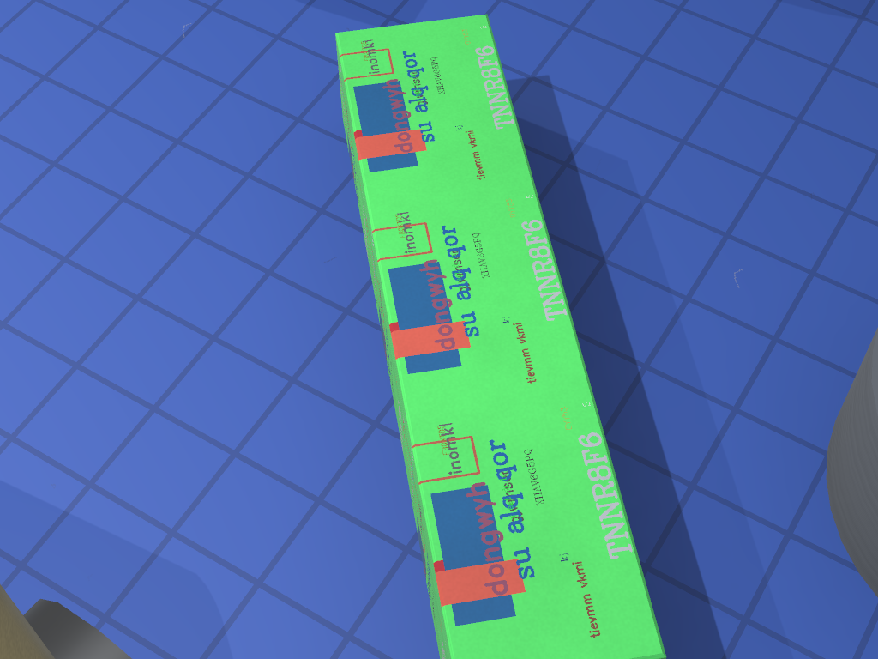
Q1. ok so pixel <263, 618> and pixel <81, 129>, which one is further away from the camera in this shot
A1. Pixel <81, 129>.

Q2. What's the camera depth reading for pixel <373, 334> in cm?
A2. 39.6 centimeters.

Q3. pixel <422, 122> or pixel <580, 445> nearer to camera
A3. Pixel <580, 445>.

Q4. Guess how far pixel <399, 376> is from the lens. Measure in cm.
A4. 34.1 centimeters.

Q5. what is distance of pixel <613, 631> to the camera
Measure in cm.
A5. 30.2 centimeters.

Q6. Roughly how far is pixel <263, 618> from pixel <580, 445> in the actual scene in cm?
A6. 9.2 centimeters.

